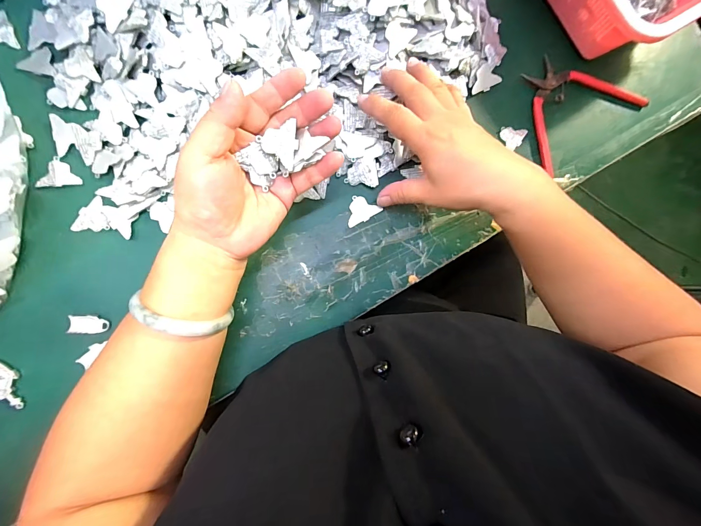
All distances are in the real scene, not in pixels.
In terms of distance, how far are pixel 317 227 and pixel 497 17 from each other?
304 millimetres

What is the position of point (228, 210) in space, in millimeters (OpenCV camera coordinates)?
(-79, -34, 206)

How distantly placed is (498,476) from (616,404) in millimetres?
81

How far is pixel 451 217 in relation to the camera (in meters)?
0.331

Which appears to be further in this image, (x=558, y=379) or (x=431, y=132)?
(x=431, y=132)

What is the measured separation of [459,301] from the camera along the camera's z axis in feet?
1.819

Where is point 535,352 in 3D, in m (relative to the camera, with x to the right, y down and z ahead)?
(0.114, 0.055, 0.198)

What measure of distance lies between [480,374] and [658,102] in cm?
42.0

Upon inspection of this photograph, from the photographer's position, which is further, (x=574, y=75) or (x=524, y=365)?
(x=574, y=75)

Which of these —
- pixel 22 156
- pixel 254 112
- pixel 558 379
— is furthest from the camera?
pixel 22 156

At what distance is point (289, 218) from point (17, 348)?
0.252m

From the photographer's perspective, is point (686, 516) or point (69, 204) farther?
point (69, 204)

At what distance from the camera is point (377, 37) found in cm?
30.3

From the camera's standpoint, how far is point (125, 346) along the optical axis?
0.211 metres

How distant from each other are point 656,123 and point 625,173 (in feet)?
3.337

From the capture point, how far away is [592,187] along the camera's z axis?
122.6cm

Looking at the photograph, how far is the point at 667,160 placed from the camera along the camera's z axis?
1.142 metres

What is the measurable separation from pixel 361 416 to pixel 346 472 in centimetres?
2.9

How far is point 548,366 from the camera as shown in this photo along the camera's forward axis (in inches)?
7.34

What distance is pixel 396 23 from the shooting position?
0.971 feet

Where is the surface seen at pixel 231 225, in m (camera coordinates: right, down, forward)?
(-0.080, -0.025, 0.215)

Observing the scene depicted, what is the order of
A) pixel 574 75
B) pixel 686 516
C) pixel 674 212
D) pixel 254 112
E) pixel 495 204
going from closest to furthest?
pixel 686 516 < pixel 254 112 < pixel 495 204 < pixel 574 75 < pixel 674 212

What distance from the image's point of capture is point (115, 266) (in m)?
0.286
